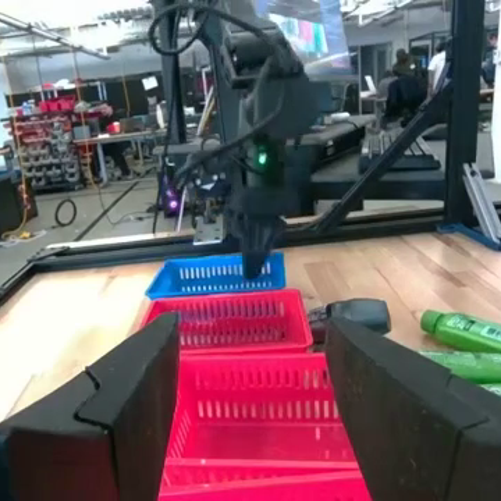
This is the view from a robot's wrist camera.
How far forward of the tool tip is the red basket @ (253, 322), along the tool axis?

0.359 meters

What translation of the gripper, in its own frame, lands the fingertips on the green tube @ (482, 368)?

0.224 meters to the right, 0.171 meters down, 0.237 meters forward

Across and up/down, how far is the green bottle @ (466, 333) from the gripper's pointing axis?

0.239 meters to the right, 0.168 meters down

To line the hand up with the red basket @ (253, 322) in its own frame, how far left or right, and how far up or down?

0.035 meters to the right, 0.191 meters down

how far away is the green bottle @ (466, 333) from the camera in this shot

0.440 meters

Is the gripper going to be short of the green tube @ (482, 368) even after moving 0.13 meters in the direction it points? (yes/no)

yes

